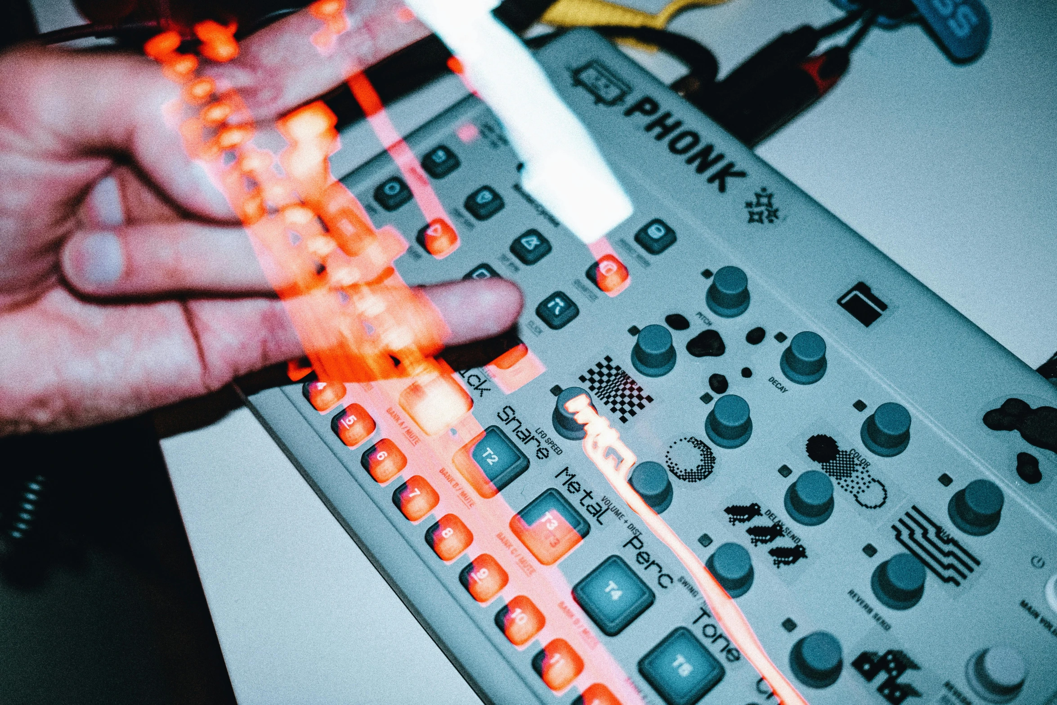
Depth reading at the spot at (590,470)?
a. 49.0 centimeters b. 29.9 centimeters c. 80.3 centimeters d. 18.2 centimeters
b
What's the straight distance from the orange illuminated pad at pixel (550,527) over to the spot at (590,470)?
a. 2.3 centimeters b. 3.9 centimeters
a
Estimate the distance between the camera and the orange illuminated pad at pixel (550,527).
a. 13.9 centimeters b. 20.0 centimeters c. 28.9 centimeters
c
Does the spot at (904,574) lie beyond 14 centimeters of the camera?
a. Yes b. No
a
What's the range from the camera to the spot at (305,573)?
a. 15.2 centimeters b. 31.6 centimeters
b
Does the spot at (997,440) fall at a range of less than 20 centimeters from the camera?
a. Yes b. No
b
